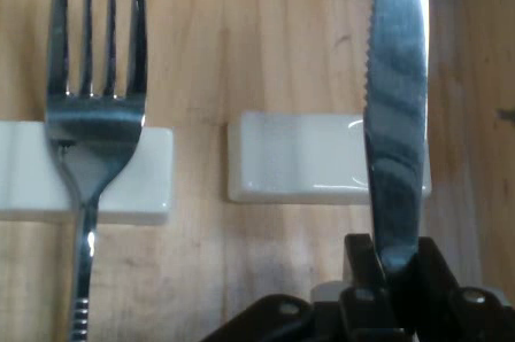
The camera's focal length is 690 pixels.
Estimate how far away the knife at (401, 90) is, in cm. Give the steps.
Real size ~ 1.4 cm
Endpoints: (367, 90), (427, 91)
Apparent size = sqrt((427 - 367)**2 + (91 - 90)**2) = 60 px
Distance from the camera = focal length * real size / apparent size = 690 * 1.4 / 60 = 16.1 cm
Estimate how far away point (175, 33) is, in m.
0.28
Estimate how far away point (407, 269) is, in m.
0.17
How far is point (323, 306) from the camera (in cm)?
14.6
